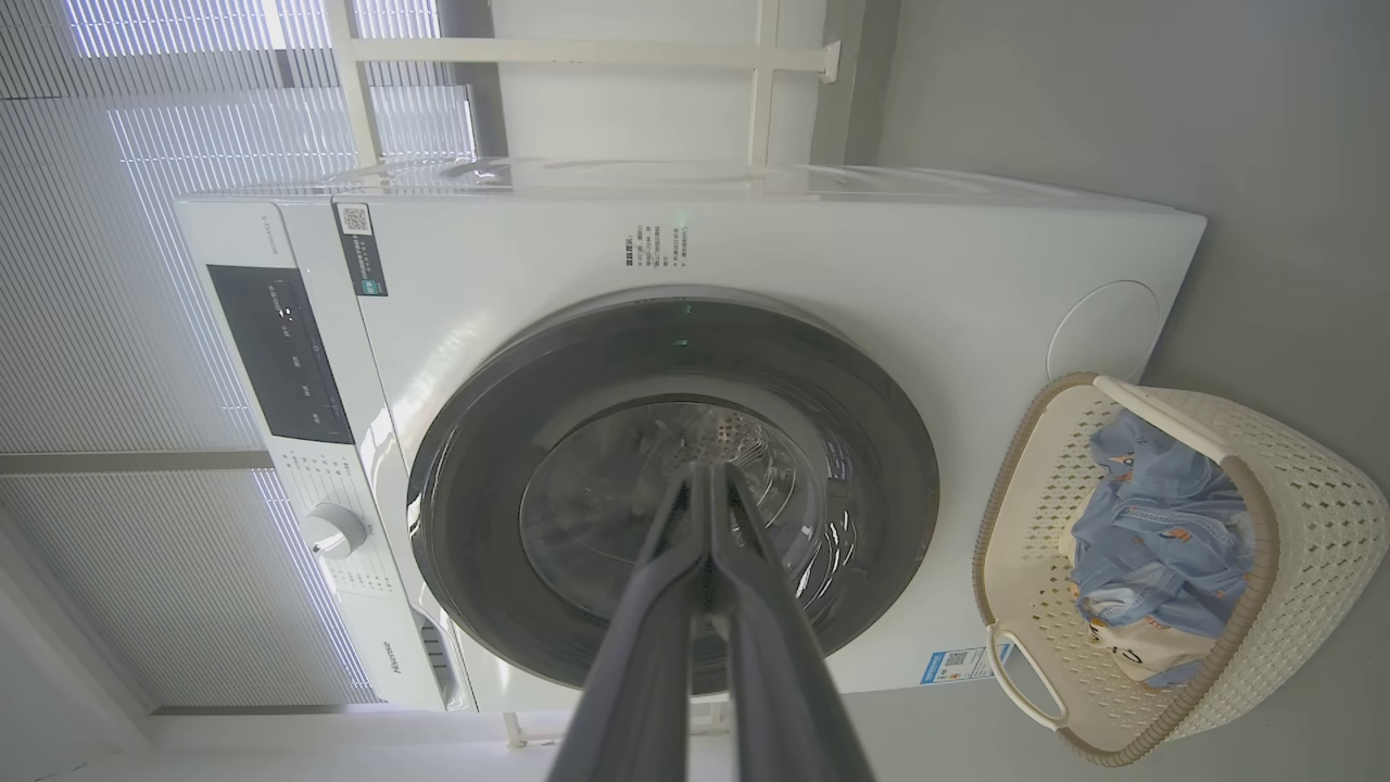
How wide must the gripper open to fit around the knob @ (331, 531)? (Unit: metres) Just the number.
0.053
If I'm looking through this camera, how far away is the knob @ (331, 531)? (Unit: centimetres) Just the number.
49.6
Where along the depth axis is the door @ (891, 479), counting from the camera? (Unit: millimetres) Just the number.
475
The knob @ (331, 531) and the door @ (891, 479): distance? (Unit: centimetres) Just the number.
51.7
